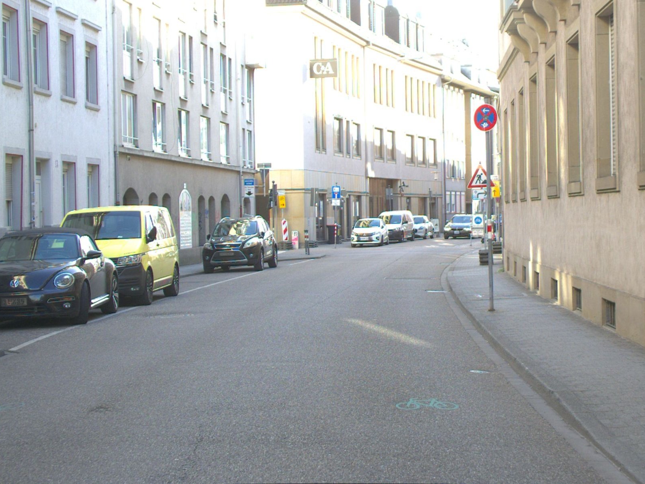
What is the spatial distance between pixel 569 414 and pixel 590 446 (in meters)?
1.45

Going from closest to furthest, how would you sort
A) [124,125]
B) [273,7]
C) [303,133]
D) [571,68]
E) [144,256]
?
[571,68] → [144,256] → [124,125] → [273,7] → [303,133]

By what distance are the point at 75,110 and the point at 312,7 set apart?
38.7 m

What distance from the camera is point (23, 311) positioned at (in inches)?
799

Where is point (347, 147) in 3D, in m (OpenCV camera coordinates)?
(1.38, -5.29, 77.32)

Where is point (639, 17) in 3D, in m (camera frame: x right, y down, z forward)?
(3.52, -2.48, 15.31)

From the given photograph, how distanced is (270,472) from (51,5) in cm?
2473

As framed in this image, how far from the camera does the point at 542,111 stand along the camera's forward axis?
2572cm

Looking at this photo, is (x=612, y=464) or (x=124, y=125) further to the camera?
(x=124, y=125)

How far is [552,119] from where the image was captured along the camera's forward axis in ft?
79.2

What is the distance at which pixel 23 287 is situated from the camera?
66.5 feet

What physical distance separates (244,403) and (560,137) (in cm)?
1294

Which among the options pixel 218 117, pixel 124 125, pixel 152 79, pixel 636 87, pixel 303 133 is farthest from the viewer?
pixel 303 133

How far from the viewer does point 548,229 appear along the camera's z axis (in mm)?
25422

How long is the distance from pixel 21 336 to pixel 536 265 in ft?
42.6

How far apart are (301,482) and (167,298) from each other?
63.8 feet

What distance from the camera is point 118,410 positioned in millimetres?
11080

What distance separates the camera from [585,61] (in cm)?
2007

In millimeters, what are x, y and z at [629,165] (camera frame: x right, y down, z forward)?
(3840, -958, 17267)

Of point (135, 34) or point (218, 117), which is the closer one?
point (135, 34)

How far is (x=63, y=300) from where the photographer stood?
66.9ft

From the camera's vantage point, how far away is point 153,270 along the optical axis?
25.3m

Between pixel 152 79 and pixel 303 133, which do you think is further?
pixel 303 133
